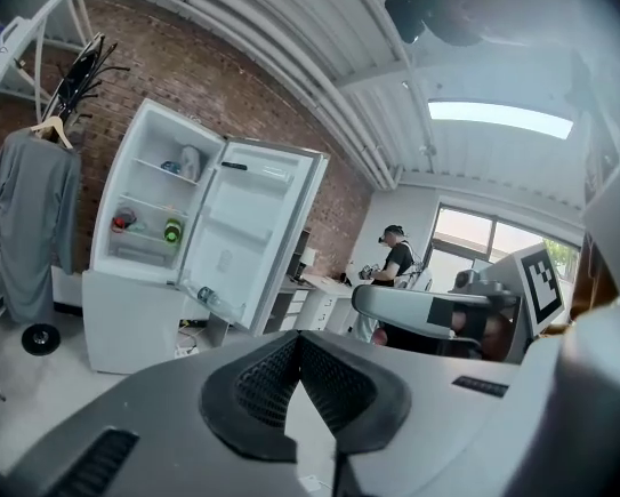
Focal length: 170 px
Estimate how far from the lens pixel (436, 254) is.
Looks like 239.8 centimetres.
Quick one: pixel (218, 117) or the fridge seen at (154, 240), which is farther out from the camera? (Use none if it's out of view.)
Pixel (218, 117) is further away.
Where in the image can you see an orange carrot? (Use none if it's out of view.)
none
